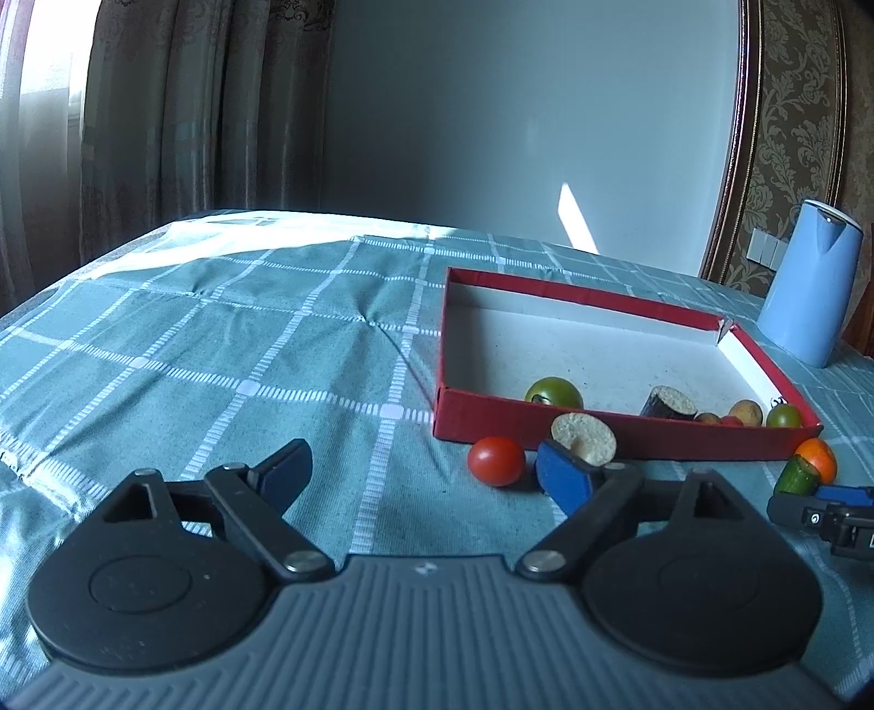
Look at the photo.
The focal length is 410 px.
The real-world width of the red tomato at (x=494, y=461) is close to 2.7 centimeters.
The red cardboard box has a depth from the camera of 32.1 centimeters.
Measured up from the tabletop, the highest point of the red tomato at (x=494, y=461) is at 2.1 centimeters.
